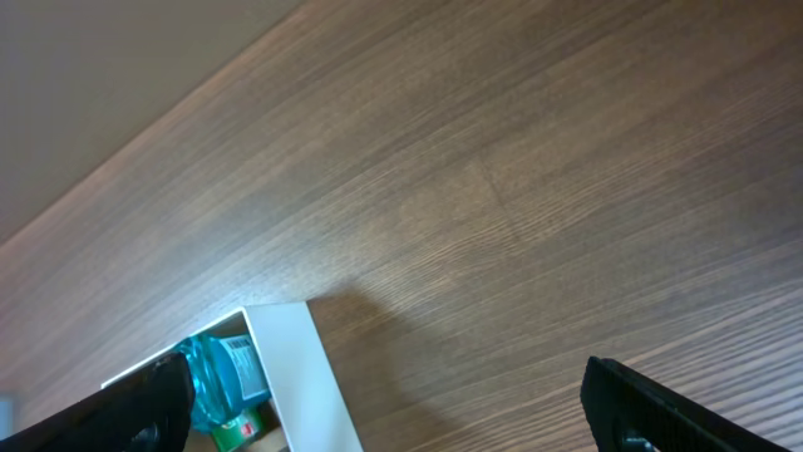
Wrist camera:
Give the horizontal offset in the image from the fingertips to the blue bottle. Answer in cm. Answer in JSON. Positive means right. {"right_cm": -14.2}
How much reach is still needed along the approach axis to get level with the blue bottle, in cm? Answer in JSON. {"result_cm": 18.1}
